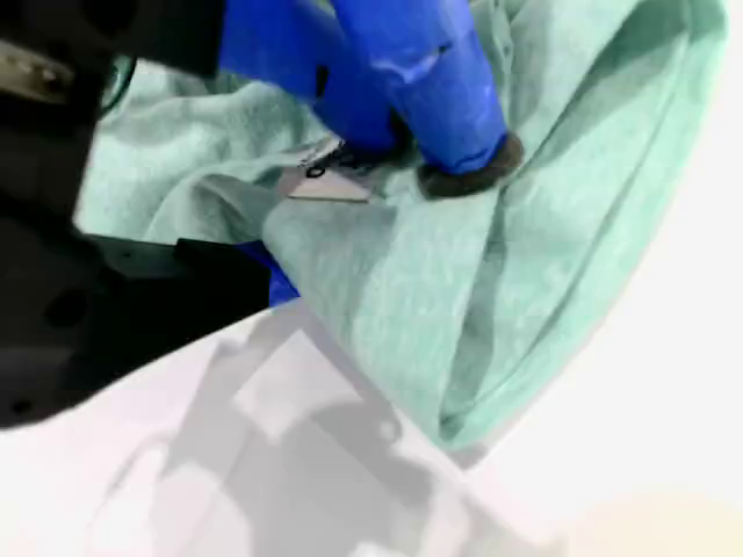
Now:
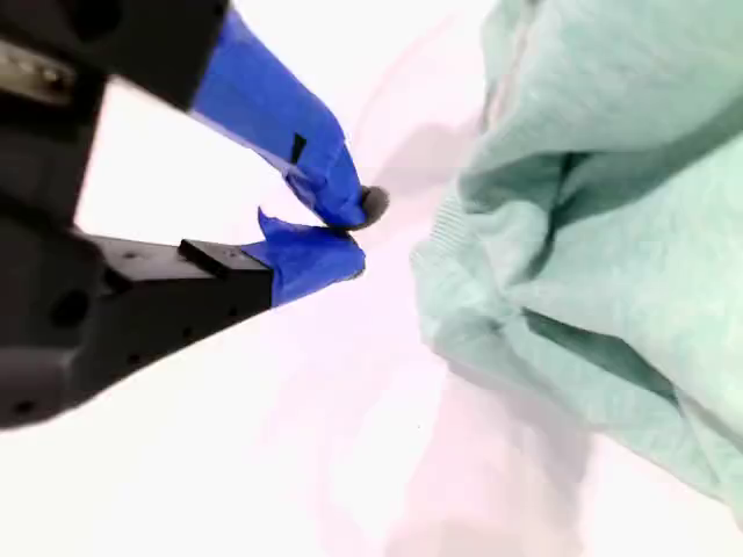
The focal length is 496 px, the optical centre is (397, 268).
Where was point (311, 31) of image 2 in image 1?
out of view
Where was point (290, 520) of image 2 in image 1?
out of view
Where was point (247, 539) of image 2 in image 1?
out of view
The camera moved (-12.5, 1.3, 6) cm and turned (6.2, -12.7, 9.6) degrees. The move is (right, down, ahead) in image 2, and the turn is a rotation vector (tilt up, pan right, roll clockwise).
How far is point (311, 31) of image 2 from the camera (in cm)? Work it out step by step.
Same point in image 1: out of view, so can't triangulate
Estimated depth ≈ 30.6 cm
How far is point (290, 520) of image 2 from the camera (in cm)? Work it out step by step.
Same point in image 1: out of view, so can't triangulate
Estimated depth ≈ 19.3 cm
